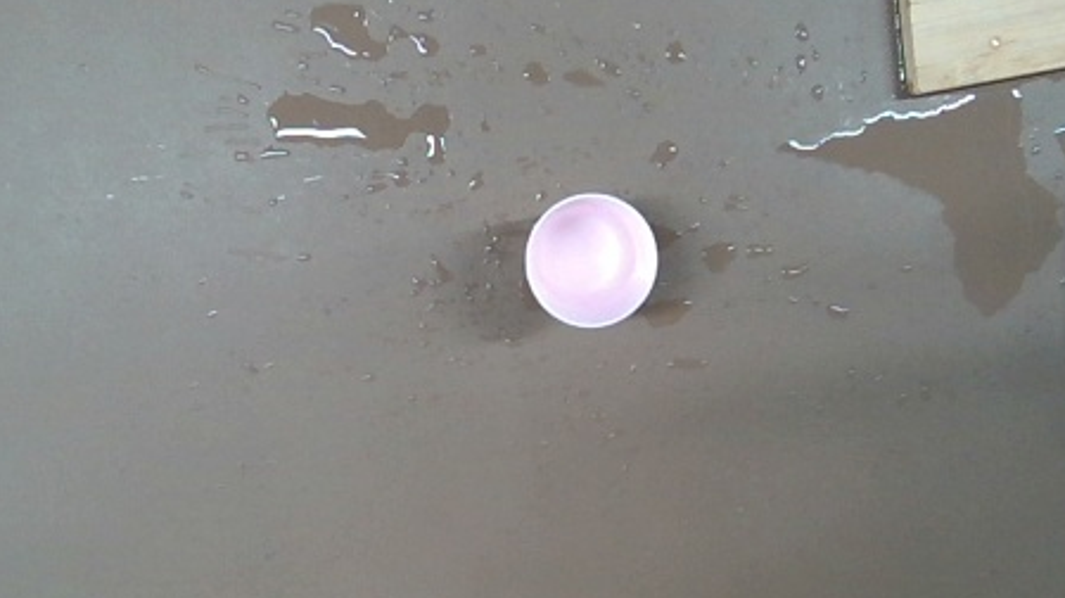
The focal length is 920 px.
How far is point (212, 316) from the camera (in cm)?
62.5
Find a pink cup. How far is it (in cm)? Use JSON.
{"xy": [591, 252], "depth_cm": 57.9}
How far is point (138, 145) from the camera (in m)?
0.60
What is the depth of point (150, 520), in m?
0.66
